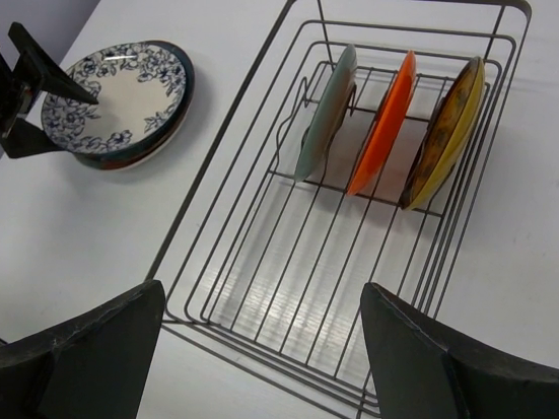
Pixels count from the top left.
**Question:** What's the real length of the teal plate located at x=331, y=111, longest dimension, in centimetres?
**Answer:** I'd guess 13.4cm.

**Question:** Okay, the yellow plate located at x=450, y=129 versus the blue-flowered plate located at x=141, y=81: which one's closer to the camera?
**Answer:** The yellow plate is the nearer one.

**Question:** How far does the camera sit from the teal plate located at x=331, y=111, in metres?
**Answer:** Close to 0.370m.

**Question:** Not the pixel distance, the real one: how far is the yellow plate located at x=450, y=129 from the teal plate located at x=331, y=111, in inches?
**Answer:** Just about 4.2in.

